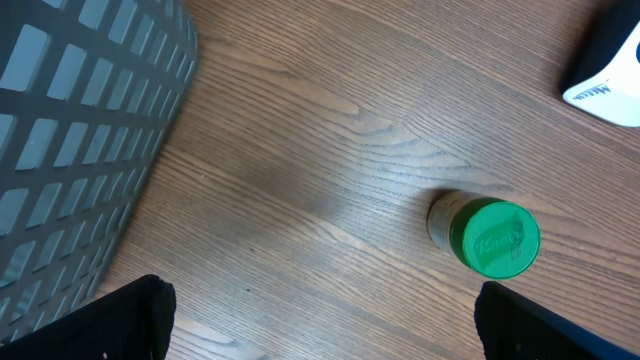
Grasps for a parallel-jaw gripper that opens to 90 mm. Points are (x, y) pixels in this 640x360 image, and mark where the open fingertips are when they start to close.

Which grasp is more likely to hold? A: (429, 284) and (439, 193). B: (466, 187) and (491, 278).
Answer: B

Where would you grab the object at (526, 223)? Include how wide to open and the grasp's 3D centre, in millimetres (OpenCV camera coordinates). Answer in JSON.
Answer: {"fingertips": [[460, 274], [501, 188]], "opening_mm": 87, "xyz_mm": [144, 46, 293]}

